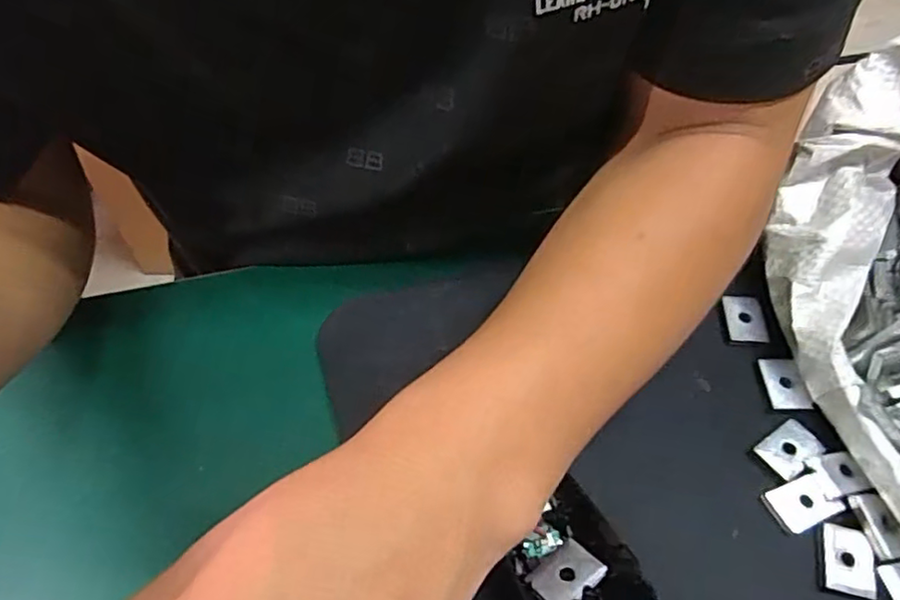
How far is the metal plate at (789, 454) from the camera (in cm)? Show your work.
Endpoints: (769, 468), (810, 431)
True size ≈ 2.6 cm
Apparent size = √((810 − 769)² + (468 − 431)²) = 55 px
Focal length ≈ 620 px
Distance = focal length × true size ÷ apparent size = 620 × 2.6 ÷ 55 = 29.3 cm
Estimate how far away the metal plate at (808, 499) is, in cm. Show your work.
Endpoints: (774, 517), (834, 487)
True size ≈ 2.9 cm
Apparent size = √((834 − 774)² + (517 − 487)²) = 67 px
Distance = focal length × true size ÷ apparent size = 620 × 2.9 ÷ 67 = 26.8 cm
